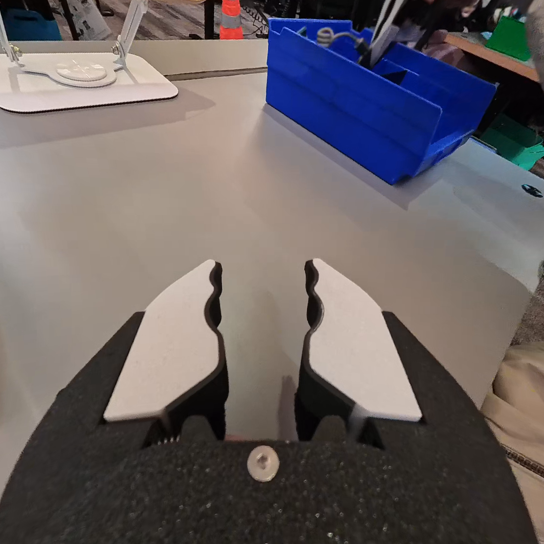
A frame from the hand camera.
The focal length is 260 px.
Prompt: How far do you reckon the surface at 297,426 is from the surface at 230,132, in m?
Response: 0.373 m

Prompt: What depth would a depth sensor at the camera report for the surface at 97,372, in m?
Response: That's 0.068 m.

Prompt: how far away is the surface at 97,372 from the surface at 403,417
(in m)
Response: roughly 0.078 m

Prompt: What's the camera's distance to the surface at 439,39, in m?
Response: Roughly 1.590 m from the viewpoint.

